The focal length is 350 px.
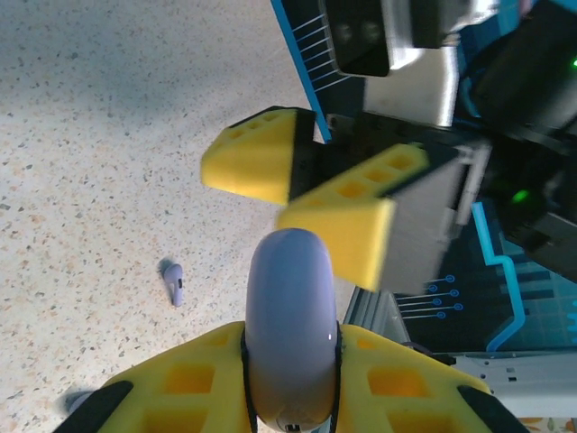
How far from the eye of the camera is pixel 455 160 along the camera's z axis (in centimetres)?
12.3

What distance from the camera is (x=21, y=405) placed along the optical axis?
18.0 centimetres

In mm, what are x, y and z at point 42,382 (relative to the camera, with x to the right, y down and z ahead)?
(-134, 90, 189)

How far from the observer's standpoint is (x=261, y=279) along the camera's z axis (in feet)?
0.246

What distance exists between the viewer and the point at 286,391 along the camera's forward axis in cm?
7.1

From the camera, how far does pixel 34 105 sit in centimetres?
21.5

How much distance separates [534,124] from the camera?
0.190 metres

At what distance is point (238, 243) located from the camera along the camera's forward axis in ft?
1.177

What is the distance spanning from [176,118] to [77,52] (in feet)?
0.295

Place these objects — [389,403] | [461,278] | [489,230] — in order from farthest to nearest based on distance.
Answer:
[461,278]
[489,230]
[389,403]

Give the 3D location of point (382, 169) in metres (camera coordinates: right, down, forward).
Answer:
(0.035, -0.017, 0.130)

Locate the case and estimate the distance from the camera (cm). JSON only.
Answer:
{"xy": [290, 316], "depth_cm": 7.1}

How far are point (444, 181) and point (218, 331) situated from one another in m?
0.091

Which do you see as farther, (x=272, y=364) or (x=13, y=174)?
(x=13, y=174)

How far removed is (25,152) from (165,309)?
139 millimetres

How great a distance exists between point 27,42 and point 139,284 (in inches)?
6.75

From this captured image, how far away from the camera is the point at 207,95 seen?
0.365 meters

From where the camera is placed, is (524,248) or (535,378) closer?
(524,248)
